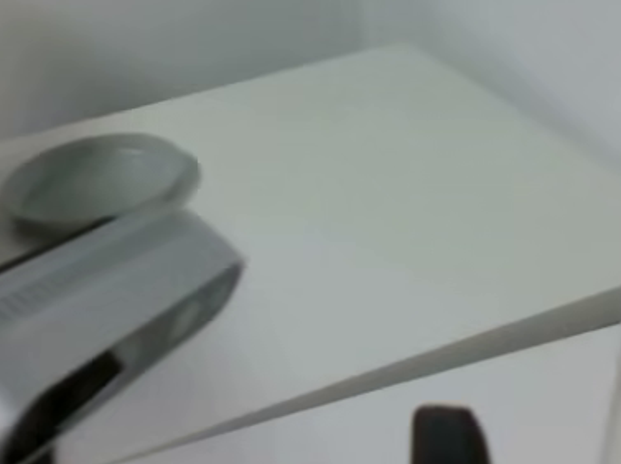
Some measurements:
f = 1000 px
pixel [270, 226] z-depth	78.1 centimetres
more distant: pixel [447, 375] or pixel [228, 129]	pixel [228, 129]
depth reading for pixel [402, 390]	61.1 centimetres
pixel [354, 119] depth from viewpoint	92.1 centimetres
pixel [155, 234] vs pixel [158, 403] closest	pixel [155, 234]
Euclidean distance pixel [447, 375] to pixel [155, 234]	42.5 centimetres
